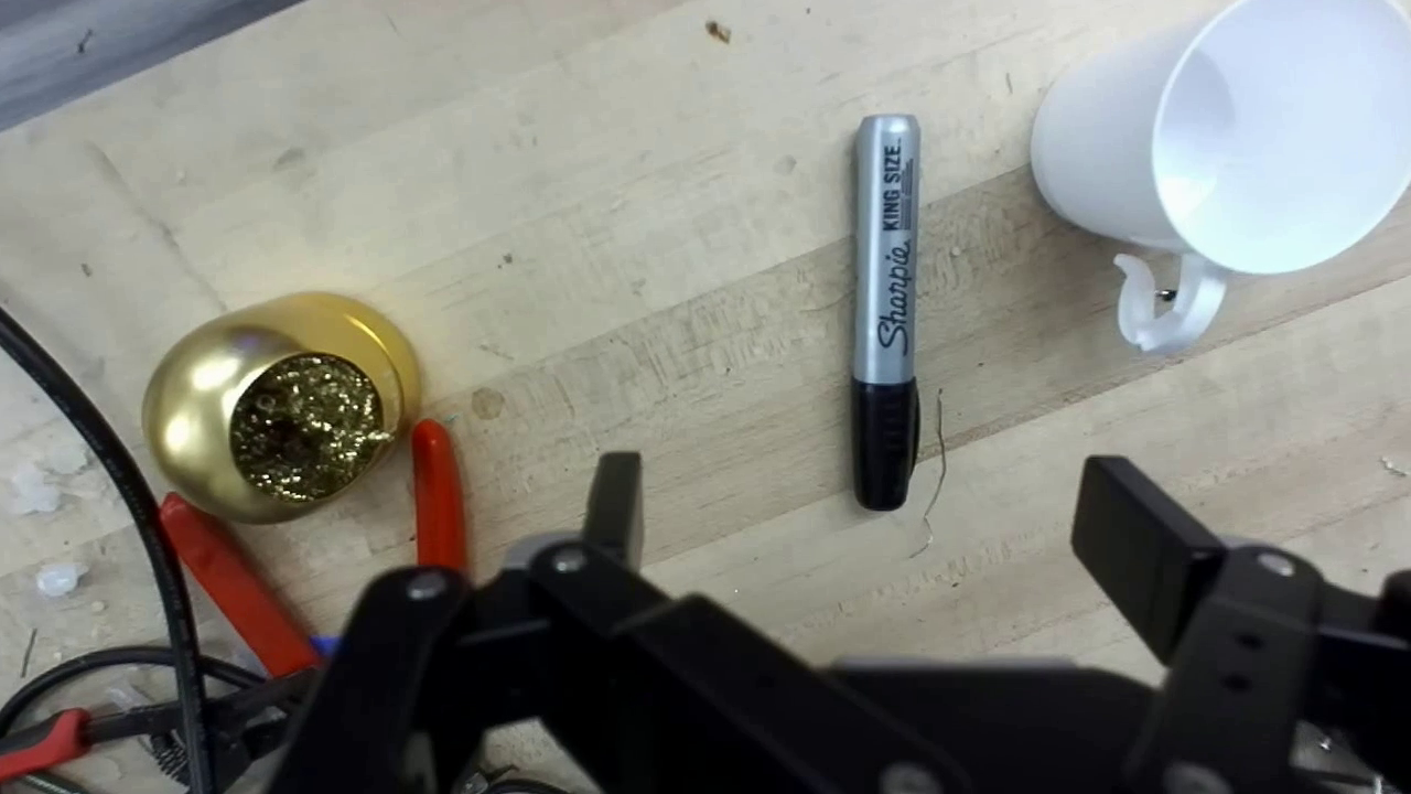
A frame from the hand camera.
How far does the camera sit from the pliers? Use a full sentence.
From the lens, the pliers are about 29.5 centimetres away.
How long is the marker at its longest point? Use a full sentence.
Taking its longest dimension, the marker measures about 13.9 centimetres.
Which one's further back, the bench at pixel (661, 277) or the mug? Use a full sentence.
Of the bench and the mug, the one sitting further away is the bench.
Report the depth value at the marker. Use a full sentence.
The marker has a depth from the camera of 27.8 centimetres.
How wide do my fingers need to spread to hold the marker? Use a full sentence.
A grasp on the marker requires a jaw opening of about 2.1 centimetres.
